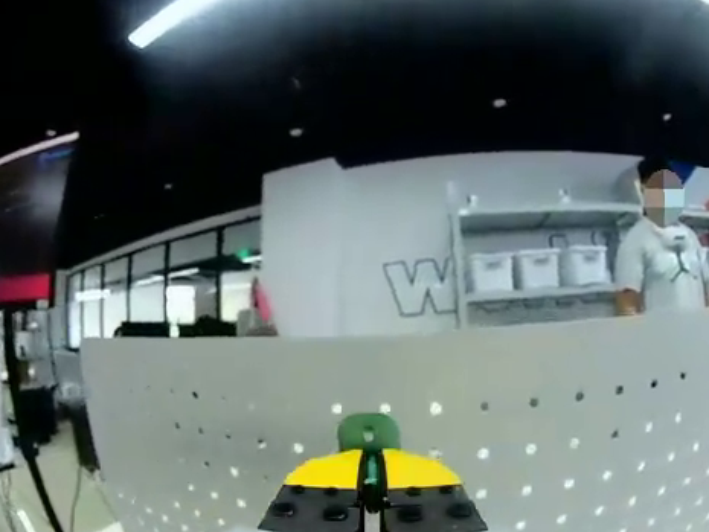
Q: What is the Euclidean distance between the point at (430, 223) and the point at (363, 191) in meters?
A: 0.68 m
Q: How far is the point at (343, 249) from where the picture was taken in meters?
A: 2.85 m
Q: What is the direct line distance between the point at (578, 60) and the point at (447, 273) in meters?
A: 2.03 m
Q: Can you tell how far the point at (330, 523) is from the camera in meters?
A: 0.06 m
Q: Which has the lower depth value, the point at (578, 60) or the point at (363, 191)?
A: The point at (578, 60)
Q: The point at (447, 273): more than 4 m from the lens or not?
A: Nope
